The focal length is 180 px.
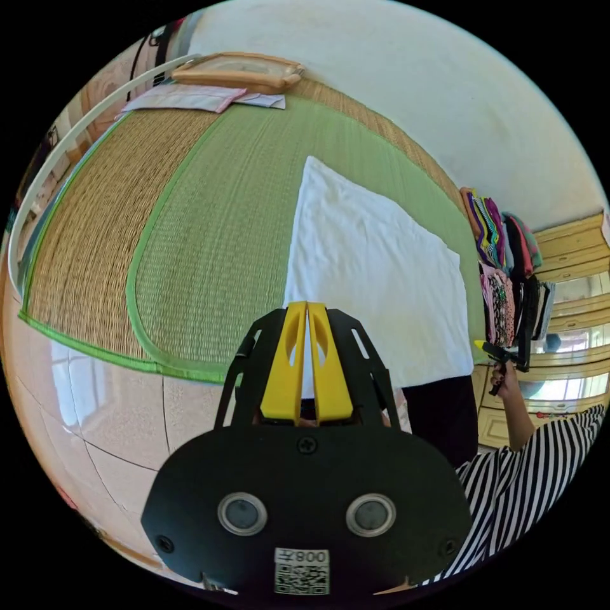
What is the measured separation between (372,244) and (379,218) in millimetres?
88

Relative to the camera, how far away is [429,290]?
448mm

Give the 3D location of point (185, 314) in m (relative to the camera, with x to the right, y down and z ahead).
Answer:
(-0.174, 0.006, 0.219)

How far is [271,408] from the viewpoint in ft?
0.204

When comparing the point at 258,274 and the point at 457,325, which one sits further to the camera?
the point at 457,325

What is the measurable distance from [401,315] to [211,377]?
0.400 meters

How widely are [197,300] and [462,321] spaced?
83.0cm

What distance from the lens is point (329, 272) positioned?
0.315m

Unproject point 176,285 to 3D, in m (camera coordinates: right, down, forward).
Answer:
(-0.191, -0.037, 0.216)

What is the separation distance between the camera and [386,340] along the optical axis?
35.2cm

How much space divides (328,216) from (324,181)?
0.323 feet

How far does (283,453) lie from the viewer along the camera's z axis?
1.75 inches

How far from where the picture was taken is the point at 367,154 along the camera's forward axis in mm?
433

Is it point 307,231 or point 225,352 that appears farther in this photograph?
point 307,231

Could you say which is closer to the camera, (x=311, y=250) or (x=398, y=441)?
(x=398, y=441)

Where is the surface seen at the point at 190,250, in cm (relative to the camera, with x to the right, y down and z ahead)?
(-17.9, -9.2, 22.8)

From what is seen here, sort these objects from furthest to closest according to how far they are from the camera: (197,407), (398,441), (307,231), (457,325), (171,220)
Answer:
(197,407) → (457,325) → (307,231) → (171,220) → (398,441)

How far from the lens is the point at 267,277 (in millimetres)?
277

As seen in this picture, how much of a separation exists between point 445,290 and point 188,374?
2.370 ft

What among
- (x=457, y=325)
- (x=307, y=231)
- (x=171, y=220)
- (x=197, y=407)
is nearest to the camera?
(x=171, y=220)

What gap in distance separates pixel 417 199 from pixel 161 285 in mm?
793

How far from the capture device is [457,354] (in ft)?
1.636

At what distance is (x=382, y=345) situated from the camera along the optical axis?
1.136 ft
